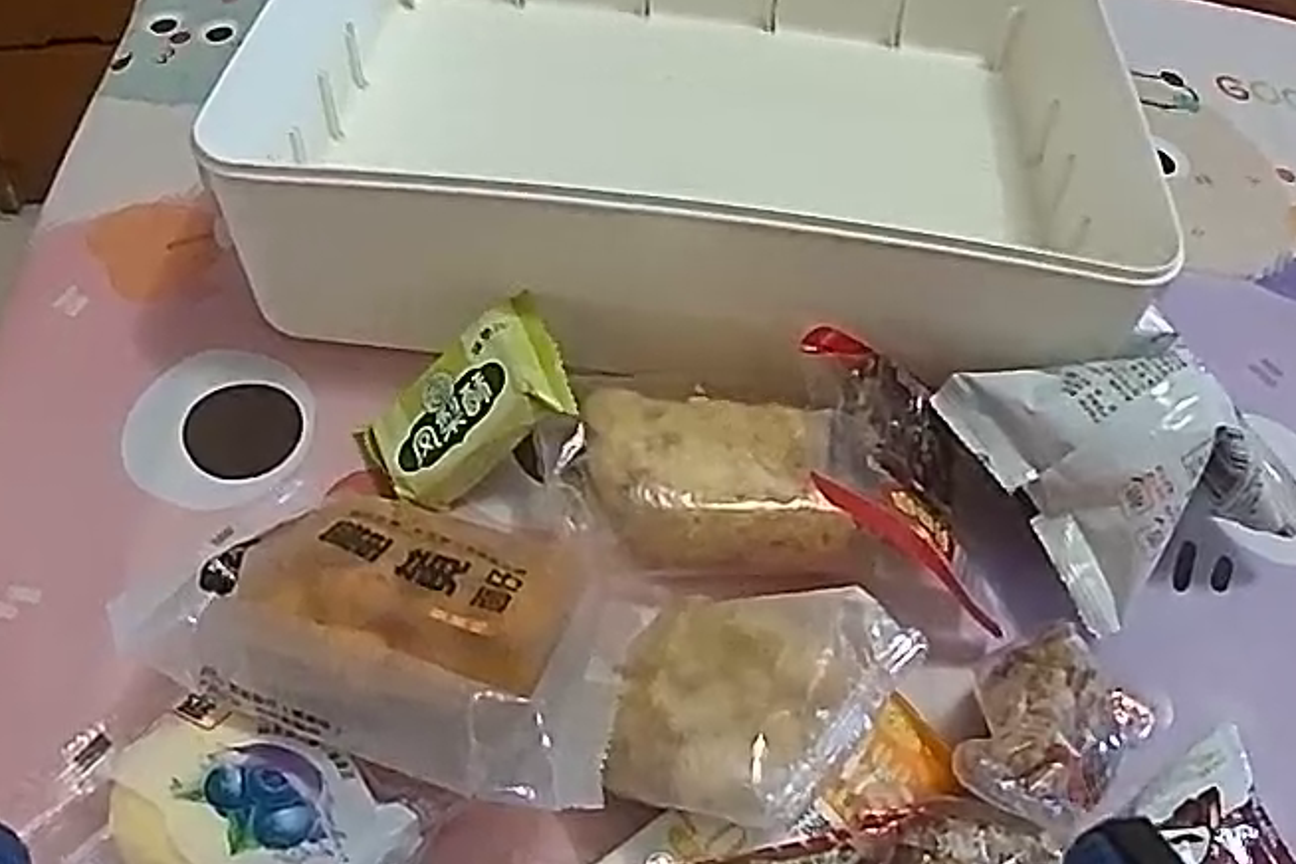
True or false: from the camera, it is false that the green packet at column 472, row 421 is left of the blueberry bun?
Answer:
True.
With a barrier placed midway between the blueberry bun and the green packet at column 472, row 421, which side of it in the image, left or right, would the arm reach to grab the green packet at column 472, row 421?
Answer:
Right.
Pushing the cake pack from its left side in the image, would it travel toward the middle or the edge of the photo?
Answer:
The middle.
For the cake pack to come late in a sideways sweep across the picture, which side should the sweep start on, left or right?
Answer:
Right.
